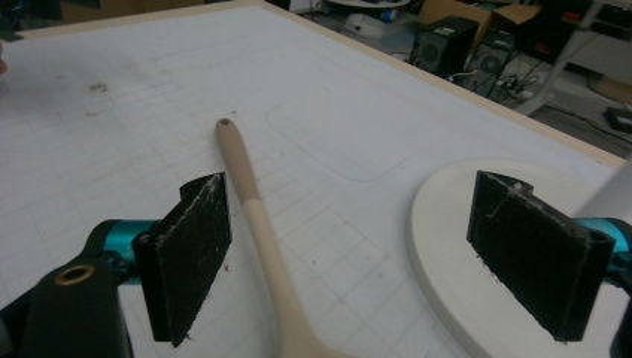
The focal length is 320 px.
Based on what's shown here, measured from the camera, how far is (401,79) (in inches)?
17.06

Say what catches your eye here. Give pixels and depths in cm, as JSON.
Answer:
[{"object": "spoon handle", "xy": [254, 202], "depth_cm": 23.7}]

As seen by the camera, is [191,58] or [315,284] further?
[191,58]

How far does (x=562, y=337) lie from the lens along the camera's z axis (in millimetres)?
67

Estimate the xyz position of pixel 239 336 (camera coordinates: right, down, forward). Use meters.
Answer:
(-0.042, 0.087, 0.179)

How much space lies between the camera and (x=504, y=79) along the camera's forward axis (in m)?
1.917

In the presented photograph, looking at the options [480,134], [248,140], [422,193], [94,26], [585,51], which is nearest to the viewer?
[422,193]

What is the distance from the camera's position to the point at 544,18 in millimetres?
2286

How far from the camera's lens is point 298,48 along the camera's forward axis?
48.6 cm

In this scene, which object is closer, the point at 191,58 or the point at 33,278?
the point at 33,278

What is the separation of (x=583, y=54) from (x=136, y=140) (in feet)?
6.334

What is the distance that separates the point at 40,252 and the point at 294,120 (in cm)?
23.2

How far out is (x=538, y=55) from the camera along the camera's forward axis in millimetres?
2356

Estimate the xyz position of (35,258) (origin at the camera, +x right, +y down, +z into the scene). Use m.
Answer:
(-0.177, 0.050, 0.203)

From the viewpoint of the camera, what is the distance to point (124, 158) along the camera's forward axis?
277 mm

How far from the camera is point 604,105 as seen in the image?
1.861 meters

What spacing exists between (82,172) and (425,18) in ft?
8.690

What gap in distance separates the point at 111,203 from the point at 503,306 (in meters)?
0.274
